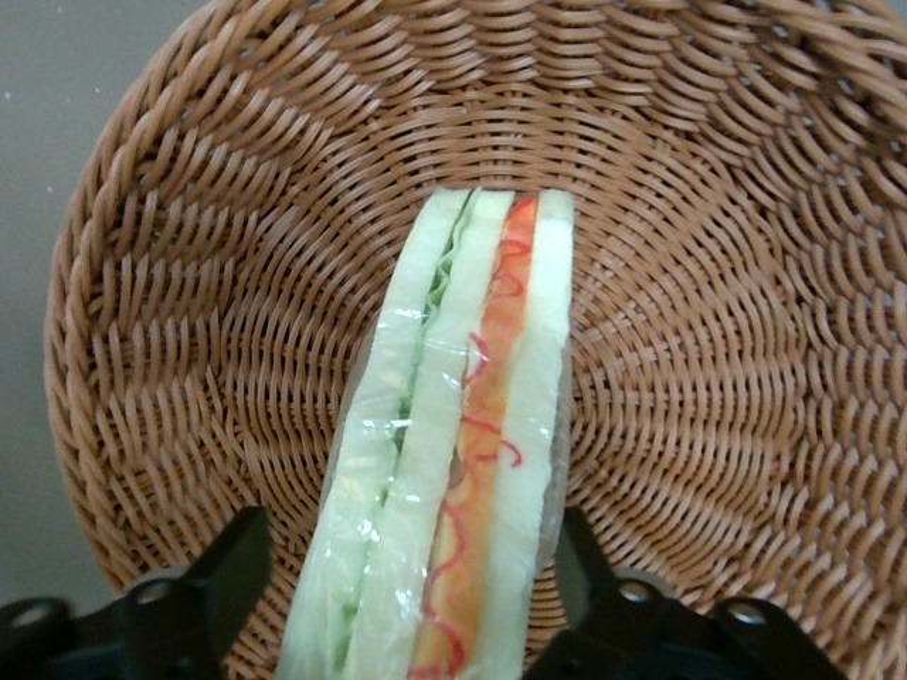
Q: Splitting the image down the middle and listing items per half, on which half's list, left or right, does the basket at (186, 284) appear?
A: left
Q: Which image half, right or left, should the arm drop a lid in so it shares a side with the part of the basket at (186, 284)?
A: left
